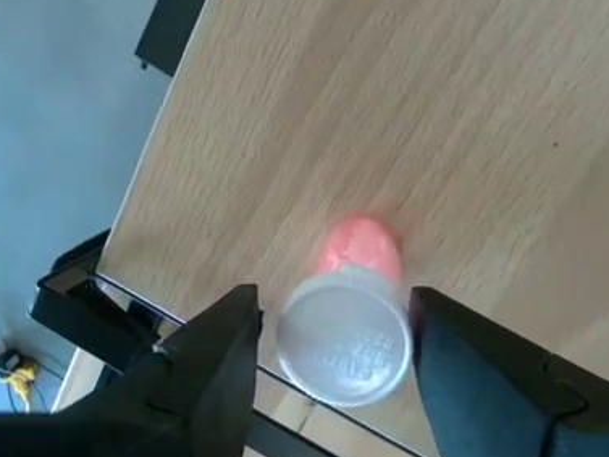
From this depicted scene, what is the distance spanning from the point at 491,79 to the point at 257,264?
86mm

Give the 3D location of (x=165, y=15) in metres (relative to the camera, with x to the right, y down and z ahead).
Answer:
(-0.160, -0.246, 0.595)

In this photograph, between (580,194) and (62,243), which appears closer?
(580,194)

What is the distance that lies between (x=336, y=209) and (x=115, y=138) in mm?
1126

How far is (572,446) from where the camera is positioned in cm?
5.7

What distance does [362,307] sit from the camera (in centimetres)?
10.2

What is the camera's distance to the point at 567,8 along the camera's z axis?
13.2 centimetres

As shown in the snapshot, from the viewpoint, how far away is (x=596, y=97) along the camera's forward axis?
136mm

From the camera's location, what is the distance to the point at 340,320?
0.103 m

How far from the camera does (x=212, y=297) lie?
0.558ft

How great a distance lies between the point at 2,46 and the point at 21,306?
0.643 m

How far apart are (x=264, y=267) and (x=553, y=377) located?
0.347 ft

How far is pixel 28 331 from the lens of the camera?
1357 mm

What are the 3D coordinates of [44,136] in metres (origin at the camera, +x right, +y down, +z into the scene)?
(-0.609, -0.216, 1.207)

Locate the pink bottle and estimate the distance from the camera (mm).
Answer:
(344, 314), 103 mm

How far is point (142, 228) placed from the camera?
0.169m

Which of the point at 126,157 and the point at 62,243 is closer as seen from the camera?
the point at 126,157

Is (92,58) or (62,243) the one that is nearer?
(92,58)
